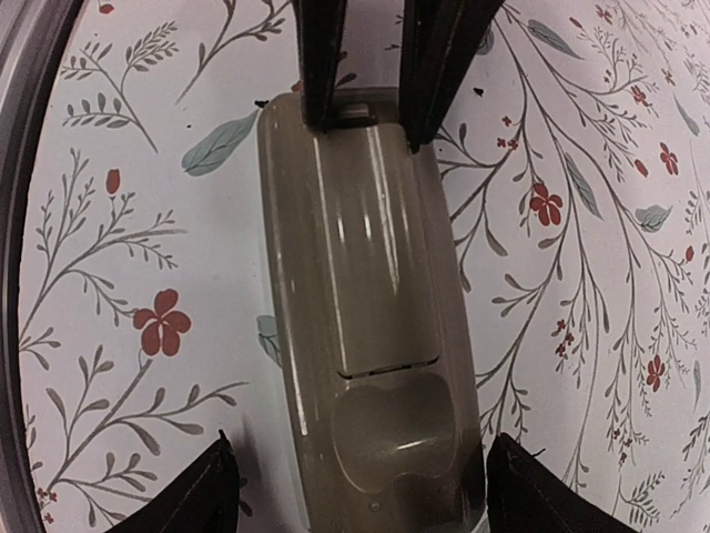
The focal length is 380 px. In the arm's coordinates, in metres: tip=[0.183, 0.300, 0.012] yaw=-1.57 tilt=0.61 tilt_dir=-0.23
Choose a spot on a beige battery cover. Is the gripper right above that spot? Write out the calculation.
Beige battery cover: at (368, 299)
Going straight down, the gripper lands at: (361, 457)
Error right in the picture ≈ 0.000 m
Error up in the picture ≈ 0.042 m
Picture right, in the arm's axes = (cos(yaw), sin(yaw)) = (cos(-1.57), sin(-1.57)) = (0.001, -1.000)
Picture up, in the arm's axes = (-sin(yaw), cos(yaw)) = (1.000, 0.001)
Move = error right × picture right + error up × picture up = 0.000 × (0.001, -1.000) + 0.042 × (1.000, 0.001) = (0.042, 0.000) m
New position = tip + move = (0.183, 0.300) + (0.042, 0.000) = (0.225, 0.300) m
Length of the move = √(0.042² + 0.000²) = 0.042 m
Lined up (within 0.02 m)? 0.042 ≥ 0.02, so no
